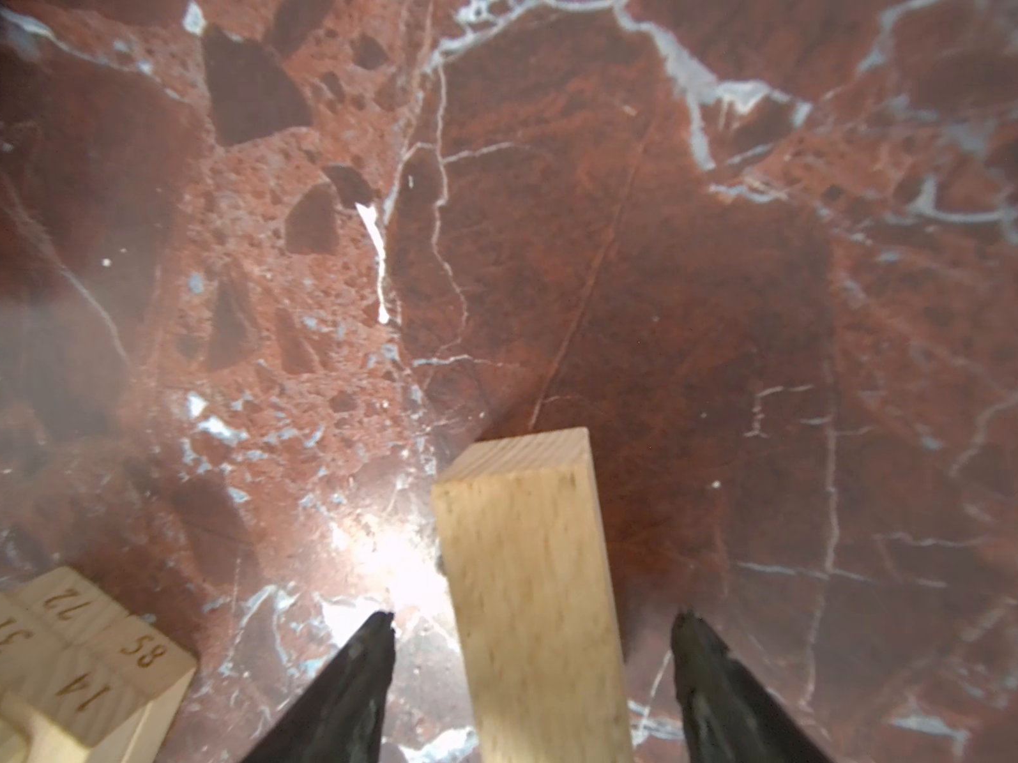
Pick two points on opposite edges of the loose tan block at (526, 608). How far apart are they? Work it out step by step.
Physical span ≈ 2.9 cm
Edges: (456, 619), (613, 595)
Span in pixels = sqrt((613 - 456)^2 + (619 - 595)^2) = 159 px
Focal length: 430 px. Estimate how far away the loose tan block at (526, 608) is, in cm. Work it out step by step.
Distance = focal length * physical span / span in pixels = 430 * 2.9 / 159 = 7.8 cm
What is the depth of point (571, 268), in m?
0.100
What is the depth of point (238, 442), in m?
0.117
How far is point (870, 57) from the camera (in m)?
0.087
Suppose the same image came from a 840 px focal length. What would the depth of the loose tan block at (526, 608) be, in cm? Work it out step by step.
Distance = focal length * physical span / span in pixels = 840 * 2.9 / 159 = 15.3 cm
